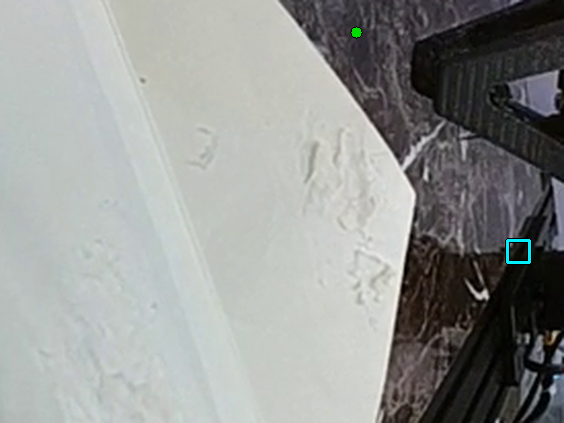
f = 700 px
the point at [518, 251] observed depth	529 millimetres
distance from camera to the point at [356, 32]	277 millimetres
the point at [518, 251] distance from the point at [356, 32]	311 millimetres
